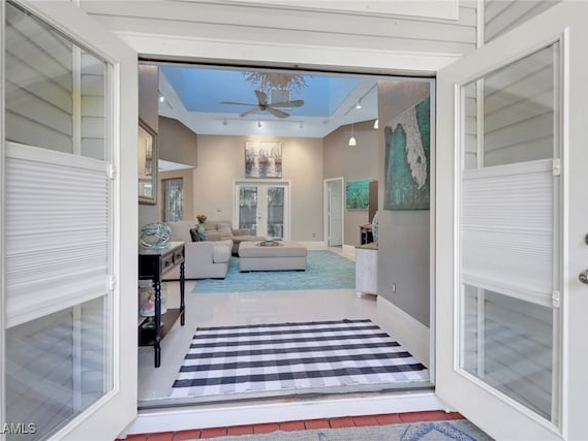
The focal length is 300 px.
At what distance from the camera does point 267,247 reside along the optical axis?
18.6 feet

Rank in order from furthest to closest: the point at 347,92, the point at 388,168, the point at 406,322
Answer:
the point at 347,92 > the point at 388,168 > the point at 406,322

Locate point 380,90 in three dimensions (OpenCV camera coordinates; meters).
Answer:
(1.03, -1.55, 3.56)

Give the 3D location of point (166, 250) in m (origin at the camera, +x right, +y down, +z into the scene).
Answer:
(-0.94, 0.22, 2.22)

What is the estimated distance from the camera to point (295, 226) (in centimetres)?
953

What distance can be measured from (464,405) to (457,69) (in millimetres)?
1783

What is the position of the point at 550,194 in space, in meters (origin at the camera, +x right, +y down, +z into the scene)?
(1.07, -0.11, 1.24)

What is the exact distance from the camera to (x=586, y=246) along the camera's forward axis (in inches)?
43.7

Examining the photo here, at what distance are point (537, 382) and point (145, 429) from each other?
1.92 metres

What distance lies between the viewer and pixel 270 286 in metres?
4.60

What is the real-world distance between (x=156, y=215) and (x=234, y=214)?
6206 mm

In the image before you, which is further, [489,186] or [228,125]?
[228,125]

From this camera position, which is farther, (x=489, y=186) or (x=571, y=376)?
(x=489, y=186)

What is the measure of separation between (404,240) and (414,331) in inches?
32.8

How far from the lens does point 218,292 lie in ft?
13.9

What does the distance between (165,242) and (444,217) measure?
189 cm

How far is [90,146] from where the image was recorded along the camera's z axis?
4.66 feet

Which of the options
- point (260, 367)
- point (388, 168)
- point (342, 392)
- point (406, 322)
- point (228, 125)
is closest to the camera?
point (342, 392)

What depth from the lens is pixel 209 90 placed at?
252 inches

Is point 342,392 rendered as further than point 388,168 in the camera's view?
No

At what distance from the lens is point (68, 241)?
1.27 m

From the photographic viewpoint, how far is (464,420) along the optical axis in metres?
1.68

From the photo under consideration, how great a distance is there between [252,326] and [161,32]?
8.23 feet
